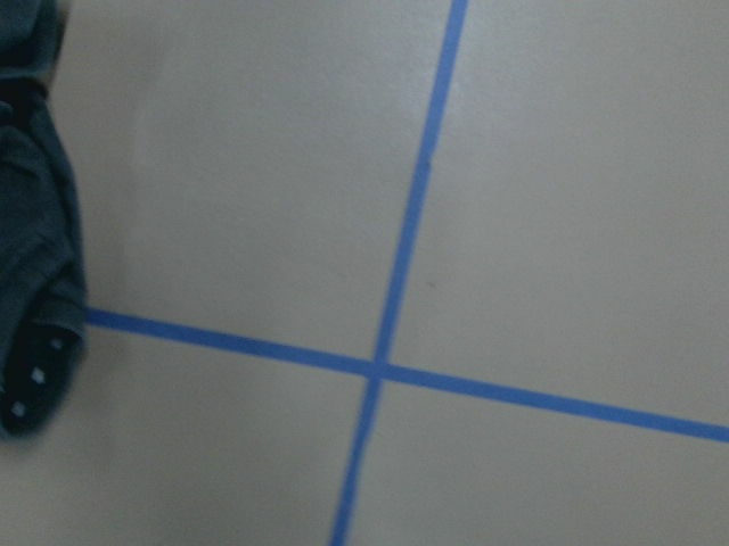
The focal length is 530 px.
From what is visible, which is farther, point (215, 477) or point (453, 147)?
point (453, 147)

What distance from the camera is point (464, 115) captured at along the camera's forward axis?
326 mm

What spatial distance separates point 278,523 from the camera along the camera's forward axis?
1.000 feet

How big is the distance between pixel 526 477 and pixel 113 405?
0.247 meters

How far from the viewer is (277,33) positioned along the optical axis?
31.6 centimetres

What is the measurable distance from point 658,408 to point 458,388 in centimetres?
13.0

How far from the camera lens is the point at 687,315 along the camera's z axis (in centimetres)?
33.6

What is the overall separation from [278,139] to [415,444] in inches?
7.85

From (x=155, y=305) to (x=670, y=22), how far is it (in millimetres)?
370

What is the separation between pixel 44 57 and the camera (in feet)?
0.976

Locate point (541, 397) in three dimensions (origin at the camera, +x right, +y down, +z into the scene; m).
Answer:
(0.108, 0.078, 0.324)

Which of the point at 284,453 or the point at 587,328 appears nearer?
the point at 284,453

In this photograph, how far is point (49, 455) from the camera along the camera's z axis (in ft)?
0.964

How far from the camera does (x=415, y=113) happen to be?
322 millimetres

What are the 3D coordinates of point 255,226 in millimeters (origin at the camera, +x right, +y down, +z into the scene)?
(-65, -26, 310)

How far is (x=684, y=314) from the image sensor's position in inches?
13.21

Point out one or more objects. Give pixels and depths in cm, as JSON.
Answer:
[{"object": "shirt", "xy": [34, 262], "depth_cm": 28.2}]
